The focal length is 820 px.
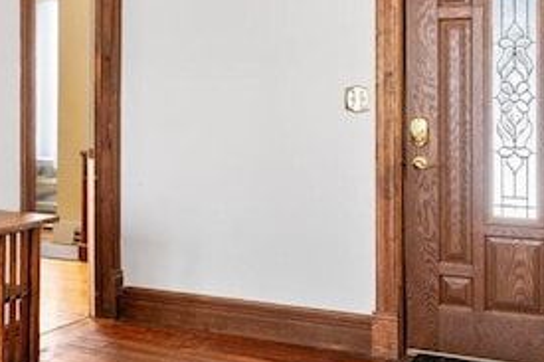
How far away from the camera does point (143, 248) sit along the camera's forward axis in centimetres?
445

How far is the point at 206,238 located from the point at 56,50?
3.28 m

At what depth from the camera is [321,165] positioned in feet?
13.2

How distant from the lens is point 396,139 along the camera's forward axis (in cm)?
387

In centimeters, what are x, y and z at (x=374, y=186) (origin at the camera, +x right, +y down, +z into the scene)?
(47, 2, 392)

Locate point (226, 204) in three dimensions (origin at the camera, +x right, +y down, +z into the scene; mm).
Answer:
(-240, 121, 4254)

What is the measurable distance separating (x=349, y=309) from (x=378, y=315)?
0.15m

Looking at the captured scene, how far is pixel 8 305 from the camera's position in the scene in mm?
2639

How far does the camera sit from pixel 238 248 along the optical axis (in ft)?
13.9

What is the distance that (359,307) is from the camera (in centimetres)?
402

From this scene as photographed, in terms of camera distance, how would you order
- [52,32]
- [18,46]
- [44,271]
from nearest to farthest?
[18,46], [44,271], [52,32]

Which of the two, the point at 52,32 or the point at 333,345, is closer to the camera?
the point at 333,345

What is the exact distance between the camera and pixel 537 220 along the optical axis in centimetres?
380

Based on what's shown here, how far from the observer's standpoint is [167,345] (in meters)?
4.00

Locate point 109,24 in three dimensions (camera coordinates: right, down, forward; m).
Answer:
(-0.88, -0.85, 4.34)

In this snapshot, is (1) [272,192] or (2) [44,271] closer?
(1) [272,192]

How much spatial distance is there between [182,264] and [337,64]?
1.34m

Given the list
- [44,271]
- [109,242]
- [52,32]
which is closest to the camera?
[109,242]

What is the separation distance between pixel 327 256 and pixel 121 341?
42.8 inches

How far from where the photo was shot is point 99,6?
434 cm

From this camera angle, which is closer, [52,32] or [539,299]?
[539,299]

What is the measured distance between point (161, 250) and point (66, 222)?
2.26m

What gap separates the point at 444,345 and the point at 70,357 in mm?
1719
